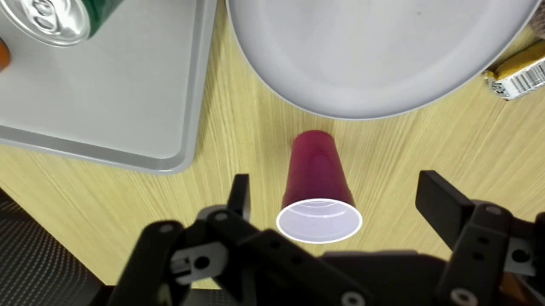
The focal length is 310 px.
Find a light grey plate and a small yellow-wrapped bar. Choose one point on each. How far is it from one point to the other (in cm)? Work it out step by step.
Light grey plate: pixel (362, 68), depth ≈ 32.8 cm
Small yellow-wrapped bar: pixel (517, 75), depth ≈ 30.2 cm
Difference in the image plane ≈ 14.4 cm
Depth difference = 32.8 − 30.2 = 2.6 cm
Total distance = √(difference in the image plane² + depth difference²) = √(14.4² + 2.6²) = 14.6 cm
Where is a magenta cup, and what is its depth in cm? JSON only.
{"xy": [316, 170], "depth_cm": 34.5}
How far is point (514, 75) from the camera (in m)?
0.30
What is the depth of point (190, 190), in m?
0.51
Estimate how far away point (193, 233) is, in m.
0.11
